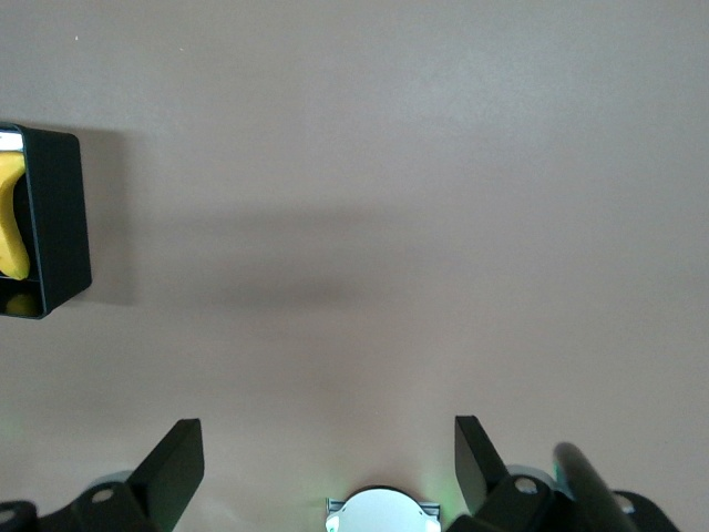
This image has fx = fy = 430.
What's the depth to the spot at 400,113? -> The depth is 54.2 cm.
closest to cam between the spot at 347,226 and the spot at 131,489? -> the spot at 131,489
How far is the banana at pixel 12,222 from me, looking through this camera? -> Close to 58.9 cm.
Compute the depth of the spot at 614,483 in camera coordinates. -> 66.2 cm or so.
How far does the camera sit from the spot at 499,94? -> That's 52.5 cm.
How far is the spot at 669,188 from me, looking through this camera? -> About 53.6 cm.
